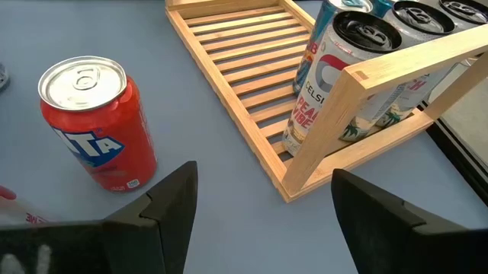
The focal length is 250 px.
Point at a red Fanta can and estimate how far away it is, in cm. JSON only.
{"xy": [97, 122], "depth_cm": 16.4}
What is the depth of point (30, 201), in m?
0.231
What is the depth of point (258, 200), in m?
0.263
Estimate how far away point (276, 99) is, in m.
0.355
